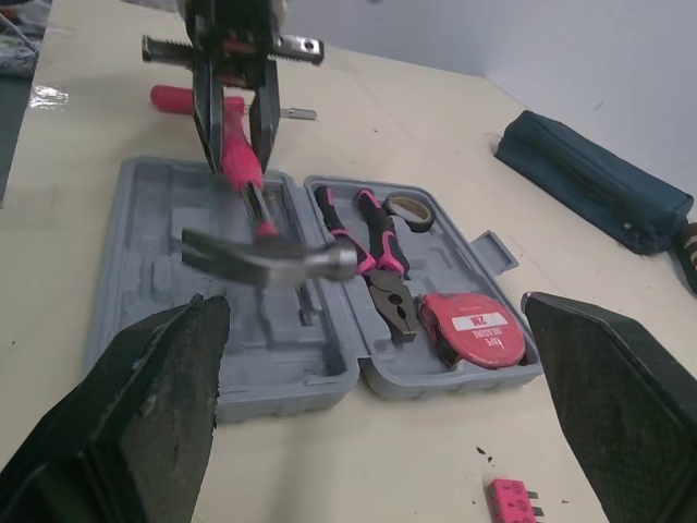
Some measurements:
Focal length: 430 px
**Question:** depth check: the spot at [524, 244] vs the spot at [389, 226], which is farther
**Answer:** the spot at [524, 244]

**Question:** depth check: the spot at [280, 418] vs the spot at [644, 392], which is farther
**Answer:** the spot at [280, 418]

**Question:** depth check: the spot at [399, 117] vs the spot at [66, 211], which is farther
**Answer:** the spot at [399, 117]

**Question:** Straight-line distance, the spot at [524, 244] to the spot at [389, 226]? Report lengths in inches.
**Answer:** approx. 6.8 inches

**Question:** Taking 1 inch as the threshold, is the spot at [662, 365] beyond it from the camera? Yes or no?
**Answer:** yes

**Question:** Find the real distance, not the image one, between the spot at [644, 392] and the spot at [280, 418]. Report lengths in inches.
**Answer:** approx. 6.8 inches

